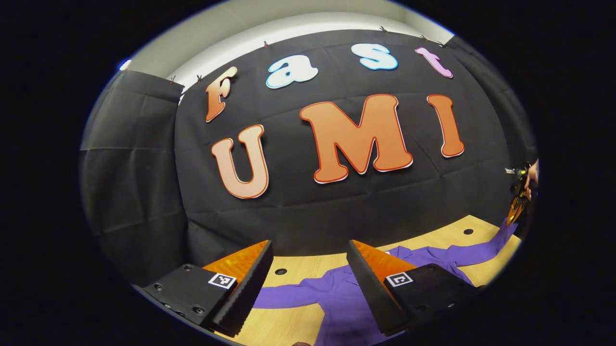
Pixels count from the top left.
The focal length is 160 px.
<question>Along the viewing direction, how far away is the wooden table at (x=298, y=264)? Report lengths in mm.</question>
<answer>Approximately 631 mm.</answer>
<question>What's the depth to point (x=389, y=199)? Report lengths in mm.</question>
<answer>523 mm from the camera.</answer>
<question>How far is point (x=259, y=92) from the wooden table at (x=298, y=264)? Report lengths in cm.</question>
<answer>It comes to 93.9 cm.</answer>
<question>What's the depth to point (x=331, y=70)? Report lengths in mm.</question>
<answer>Somewhere near 490 mm.</answer>
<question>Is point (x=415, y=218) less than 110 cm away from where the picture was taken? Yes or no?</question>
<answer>yes</answer>
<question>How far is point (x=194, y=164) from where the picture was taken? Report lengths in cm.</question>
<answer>Close to 67.8 cm.</answer>
